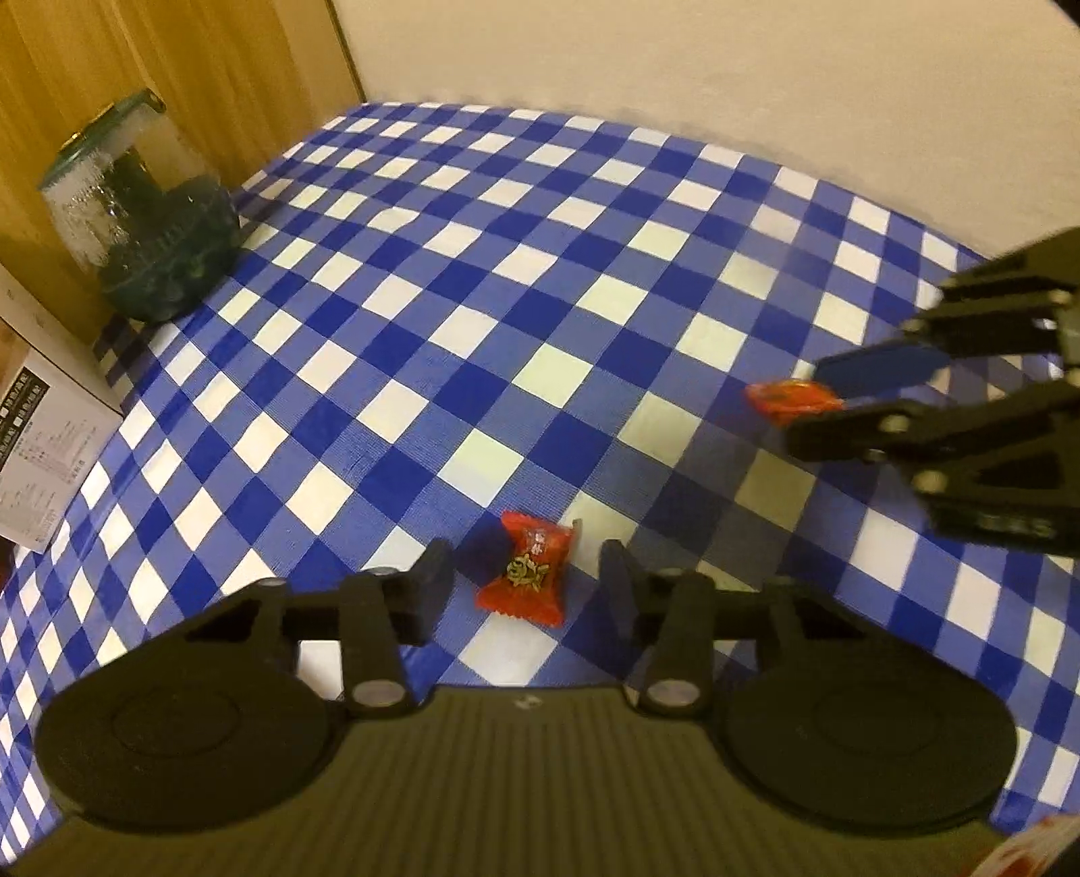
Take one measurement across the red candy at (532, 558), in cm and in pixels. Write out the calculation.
Physical size ≈ 3.7 cm
Edge pixels: (517, 617), (543, 521)
Size in the image = √((543 - 517)² + (617 - 521)²) = 99 px
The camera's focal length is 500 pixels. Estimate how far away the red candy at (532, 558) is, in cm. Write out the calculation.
Distance from the camera = focal length · physical size / size in the image = 500 · 3.7 / 99 = 18.7 cm
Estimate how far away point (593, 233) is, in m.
0.280
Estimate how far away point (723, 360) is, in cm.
22.3
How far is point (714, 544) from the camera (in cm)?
18.2
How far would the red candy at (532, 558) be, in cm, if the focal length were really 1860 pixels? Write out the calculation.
Distance from the camera = focal length · physical size / size in the image = 1860 · 3.7 / 99 = 69.5 cm
